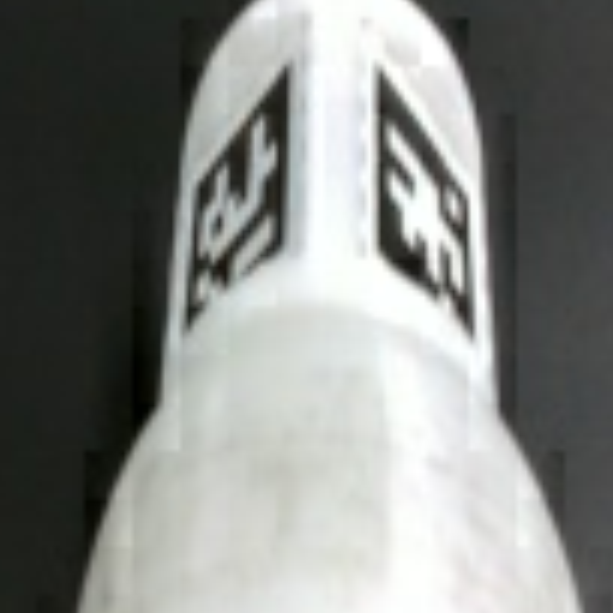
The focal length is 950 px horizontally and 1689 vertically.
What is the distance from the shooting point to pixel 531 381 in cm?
16.8

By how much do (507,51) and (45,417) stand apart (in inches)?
3.81

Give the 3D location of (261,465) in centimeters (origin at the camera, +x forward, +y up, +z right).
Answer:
(9.3, -0.9, -0.4)

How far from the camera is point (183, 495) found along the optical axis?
0.311 ft

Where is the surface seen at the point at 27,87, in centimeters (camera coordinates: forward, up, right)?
(18.0, 2.4, -5.4)

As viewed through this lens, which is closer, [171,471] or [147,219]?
[171,471]

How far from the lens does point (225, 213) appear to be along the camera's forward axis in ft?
0.431

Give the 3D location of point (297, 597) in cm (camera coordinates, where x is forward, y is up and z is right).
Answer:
(8.7, -1.5, -0.1)

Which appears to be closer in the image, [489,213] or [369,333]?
[369,333]

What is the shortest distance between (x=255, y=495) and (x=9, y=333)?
0.086 metres

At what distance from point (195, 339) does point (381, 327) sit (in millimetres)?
25

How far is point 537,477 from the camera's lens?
0.162 metres

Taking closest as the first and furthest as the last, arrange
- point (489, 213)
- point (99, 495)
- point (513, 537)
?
point (513, 537) < point (99, 495) < point (489, 213)

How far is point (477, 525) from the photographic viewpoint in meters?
0.094

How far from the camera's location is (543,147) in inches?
7.25

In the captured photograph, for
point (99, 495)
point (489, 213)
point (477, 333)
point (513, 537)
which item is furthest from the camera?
point (489, 213)

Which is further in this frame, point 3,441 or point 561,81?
point 561,81

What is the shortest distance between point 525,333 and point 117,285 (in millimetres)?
72

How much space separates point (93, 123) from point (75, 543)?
0.050m

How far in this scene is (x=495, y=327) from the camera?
171mm

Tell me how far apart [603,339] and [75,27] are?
0.340ft

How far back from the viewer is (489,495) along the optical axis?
0.097 m

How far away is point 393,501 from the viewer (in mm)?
91
